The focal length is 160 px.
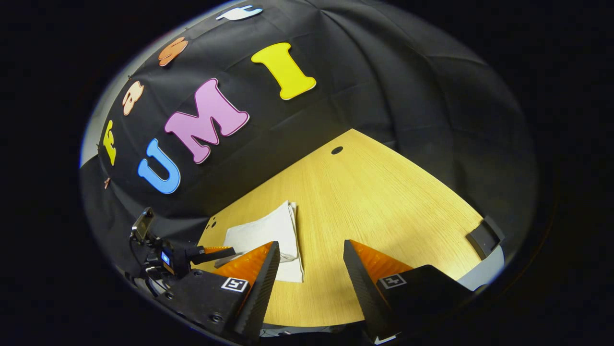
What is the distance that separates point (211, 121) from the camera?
0.588 m

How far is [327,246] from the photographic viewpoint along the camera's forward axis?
309 millimetres

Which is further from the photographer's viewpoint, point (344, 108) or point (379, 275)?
point (344, 108)

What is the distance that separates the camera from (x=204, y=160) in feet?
2.232

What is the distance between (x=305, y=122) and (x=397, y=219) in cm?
61.9

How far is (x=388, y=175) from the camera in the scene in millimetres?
366

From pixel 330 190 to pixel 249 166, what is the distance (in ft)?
1.607

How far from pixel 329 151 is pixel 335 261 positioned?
1.750 ft

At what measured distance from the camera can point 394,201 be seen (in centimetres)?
29.8

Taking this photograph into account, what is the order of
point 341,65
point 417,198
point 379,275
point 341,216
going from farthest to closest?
point 341,65, point 341,216, point 417,198, point 379,275

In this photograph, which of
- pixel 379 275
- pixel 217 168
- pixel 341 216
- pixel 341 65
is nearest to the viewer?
pixel 379 275

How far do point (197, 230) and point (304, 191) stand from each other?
3.101 feet

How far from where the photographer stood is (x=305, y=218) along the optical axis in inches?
16.96

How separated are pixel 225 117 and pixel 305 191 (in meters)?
0.534

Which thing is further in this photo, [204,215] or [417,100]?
[204,215]

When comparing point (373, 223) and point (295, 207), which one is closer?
point (373, 223)

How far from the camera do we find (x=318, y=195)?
0.485 m

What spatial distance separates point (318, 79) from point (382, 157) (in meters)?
0.500

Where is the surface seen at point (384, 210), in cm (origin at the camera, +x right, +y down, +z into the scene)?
(16.7, 8.2, 29.7)

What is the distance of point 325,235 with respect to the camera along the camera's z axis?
1.118ft

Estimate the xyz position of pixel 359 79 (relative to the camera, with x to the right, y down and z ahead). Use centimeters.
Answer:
(22.6, -48.8, 51.9)

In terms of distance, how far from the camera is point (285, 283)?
10.68 inches

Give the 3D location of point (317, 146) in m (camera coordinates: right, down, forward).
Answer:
(0.053, -0.179, 0.777)
